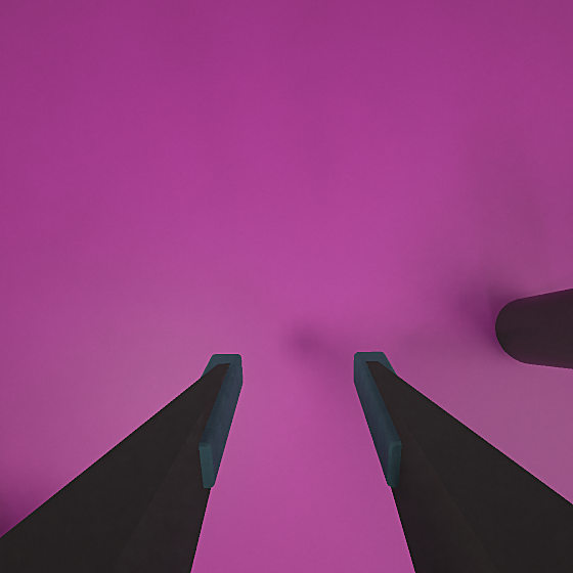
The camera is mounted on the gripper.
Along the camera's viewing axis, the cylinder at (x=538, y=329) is 0.11 meters out.
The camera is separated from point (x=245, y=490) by 0.14 meters.
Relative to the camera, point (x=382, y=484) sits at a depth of 0.13 meters.
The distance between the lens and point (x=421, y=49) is 0.16 meters.
